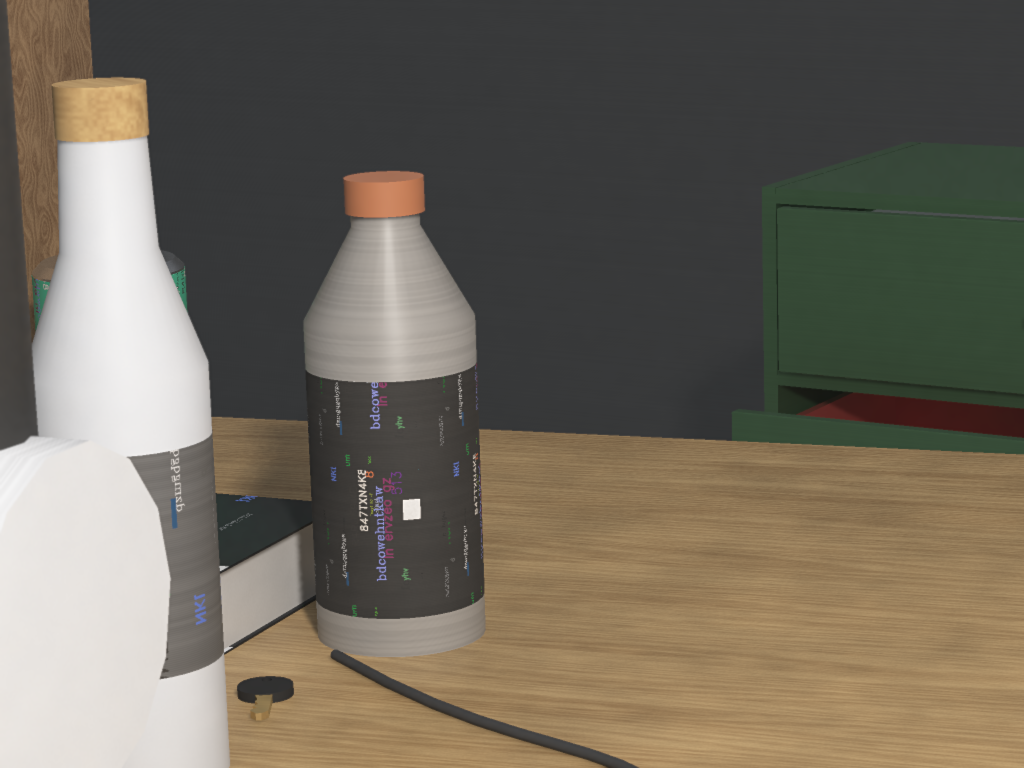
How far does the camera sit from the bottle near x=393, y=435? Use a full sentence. From where the picture was taken, the bottle near x=393, y=435 is about 41.4 in away.
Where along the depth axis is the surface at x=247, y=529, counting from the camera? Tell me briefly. The scene depth at the surface at x=247, y=529 is 44.5 in.
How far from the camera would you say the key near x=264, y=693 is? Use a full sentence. The estimated depth of the key near x=264, y=693 from the camera is 40.2 in.
